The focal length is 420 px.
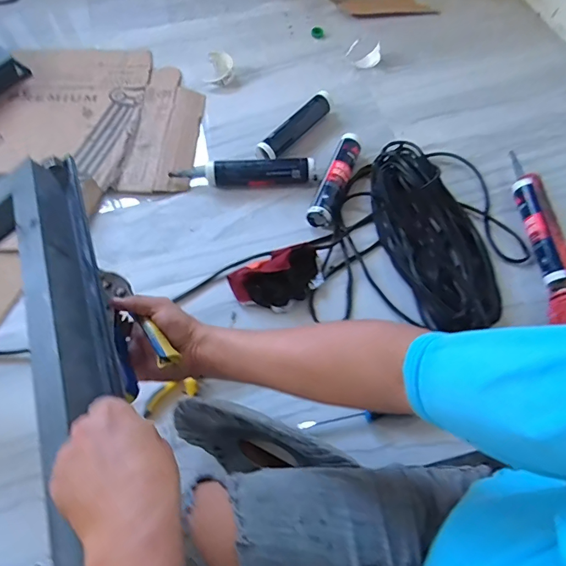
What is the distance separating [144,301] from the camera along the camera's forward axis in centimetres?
46.6

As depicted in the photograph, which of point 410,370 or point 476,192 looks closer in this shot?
point 410,370

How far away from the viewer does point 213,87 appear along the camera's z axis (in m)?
0.986

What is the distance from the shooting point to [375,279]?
74.3cm

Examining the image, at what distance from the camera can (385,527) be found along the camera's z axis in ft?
1.322

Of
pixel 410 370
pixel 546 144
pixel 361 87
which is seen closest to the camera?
pixel 410 370

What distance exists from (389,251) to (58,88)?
0.839 meters

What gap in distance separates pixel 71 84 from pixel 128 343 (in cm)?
78.2

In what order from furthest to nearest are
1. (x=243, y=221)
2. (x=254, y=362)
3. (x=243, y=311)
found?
(x=243, y=221) → (x=243, y=311) → (x=254, y=362)

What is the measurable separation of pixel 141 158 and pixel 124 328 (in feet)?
1.556

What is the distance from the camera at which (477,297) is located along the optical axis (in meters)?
0.680

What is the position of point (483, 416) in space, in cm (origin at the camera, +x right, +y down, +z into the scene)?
(13.1, 8.7, 27.6)

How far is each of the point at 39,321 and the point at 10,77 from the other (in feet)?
2.831

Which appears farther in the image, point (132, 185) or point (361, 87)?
point (361, 87)

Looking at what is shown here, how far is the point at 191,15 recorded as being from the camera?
1.191 m

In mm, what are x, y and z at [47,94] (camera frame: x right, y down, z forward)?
(-543, -434, 950)

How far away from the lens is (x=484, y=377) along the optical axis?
0.913 feet

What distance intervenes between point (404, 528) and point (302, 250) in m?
0.458

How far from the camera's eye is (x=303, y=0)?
1.119 m

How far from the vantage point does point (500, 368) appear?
0.272 metres

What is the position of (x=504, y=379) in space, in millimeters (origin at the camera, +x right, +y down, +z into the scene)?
(138, 60, 265)

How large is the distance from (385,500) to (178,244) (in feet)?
1.810

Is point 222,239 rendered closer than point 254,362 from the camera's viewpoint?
No
